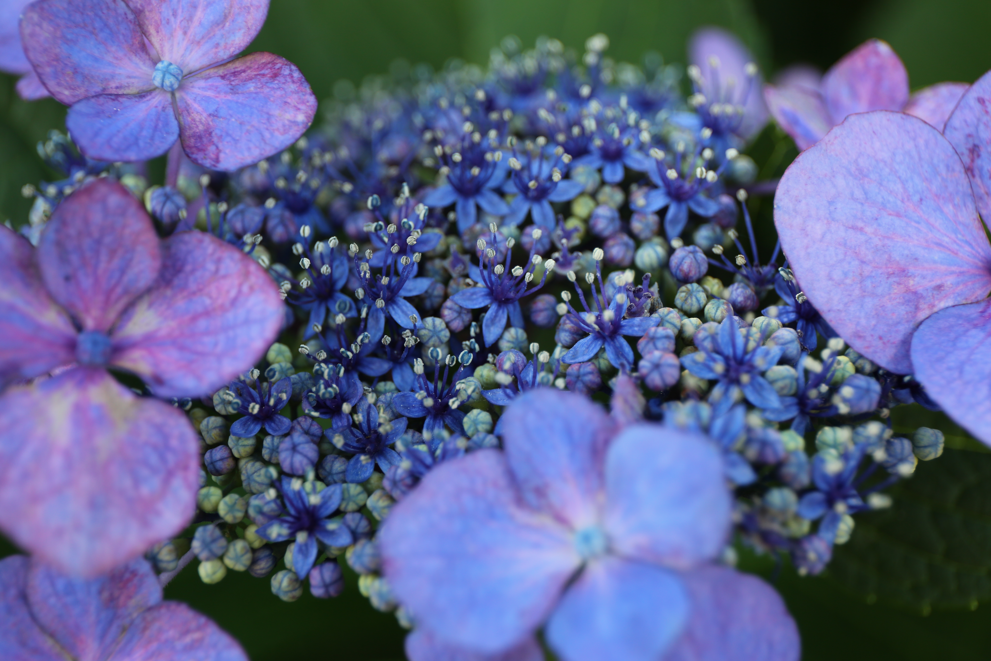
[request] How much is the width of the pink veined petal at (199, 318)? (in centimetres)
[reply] 1.6 centimeters
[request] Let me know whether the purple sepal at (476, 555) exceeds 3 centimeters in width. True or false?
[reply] false
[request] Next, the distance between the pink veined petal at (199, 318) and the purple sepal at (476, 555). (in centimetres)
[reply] 3.7 centimeters
